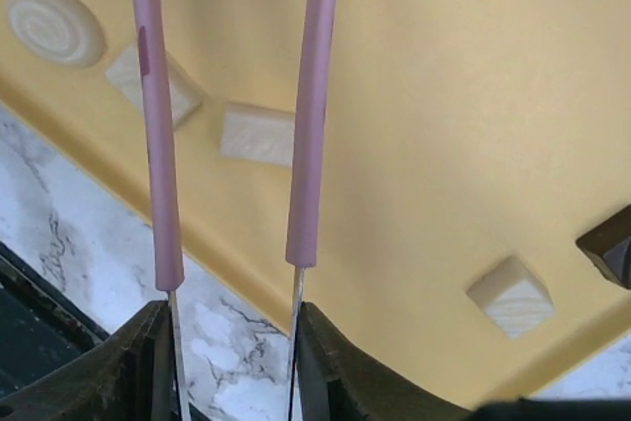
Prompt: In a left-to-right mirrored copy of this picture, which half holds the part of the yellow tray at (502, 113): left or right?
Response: left

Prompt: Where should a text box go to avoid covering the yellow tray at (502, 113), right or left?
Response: left

